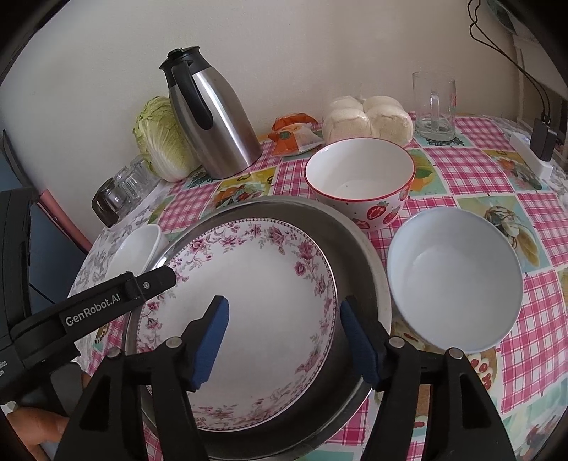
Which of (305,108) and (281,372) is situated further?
(305,108)

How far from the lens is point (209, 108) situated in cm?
30.2

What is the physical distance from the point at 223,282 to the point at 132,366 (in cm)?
14.1

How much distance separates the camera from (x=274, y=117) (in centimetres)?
48.0

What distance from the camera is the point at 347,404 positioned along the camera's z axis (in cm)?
8.3

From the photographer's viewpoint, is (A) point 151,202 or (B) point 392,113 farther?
(A) point 151,202

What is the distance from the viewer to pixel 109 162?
609 mm

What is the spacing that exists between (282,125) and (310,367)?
425 millimetres

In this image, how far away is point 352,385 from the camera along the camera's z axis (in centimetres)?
9.0

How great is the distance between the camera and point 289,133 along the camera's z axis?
341 millimetres

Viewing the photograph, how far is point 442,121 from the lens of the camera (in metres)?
0.25

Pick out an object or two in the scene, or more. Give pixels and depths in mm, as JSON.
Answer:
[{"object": "steel thermos", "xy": [209, 120], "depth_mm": 280}, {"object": "white square bowl", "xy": [135, 248], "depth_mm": 281}, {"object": "floral plate", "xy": [248, 301], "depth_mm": 182}, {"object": "pale blue bowl", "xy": [454, 276], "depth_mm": 133}, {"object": "strawberry bowl", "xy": [358, 181], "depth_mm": 258}, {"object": "steel pan", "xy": [355, 234], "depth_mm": 149}]

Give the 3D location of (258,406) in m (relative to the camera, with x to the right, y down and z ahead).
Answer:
(-0.016, 0.102, 0.108)

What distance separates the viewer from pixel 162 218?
0.39 metres

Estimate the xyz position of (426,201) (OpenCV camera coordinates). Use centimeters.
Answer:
(17.2, -5.1, 21.7)

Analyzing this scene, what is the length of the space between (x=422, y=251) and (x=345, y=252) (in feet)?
0.23

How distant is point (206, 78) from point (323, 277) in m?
0.37

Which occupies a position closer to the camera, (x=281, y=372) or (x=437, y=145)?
(x=281, y=372)
